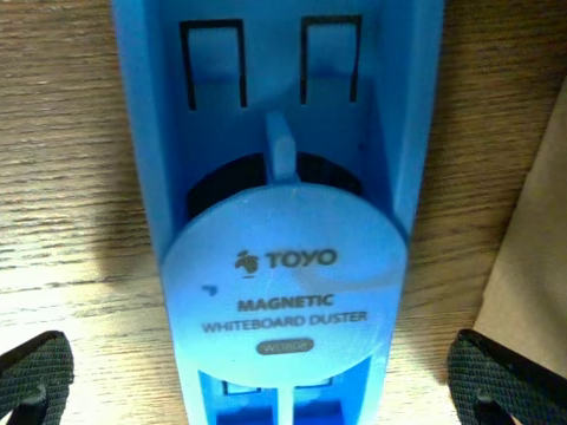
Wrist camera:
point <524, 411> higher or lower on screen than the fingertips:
lower
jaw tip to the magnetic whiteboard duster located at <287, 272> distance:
2.8 centimeters
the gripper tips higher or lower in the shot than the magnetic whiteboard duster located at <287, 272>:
lower
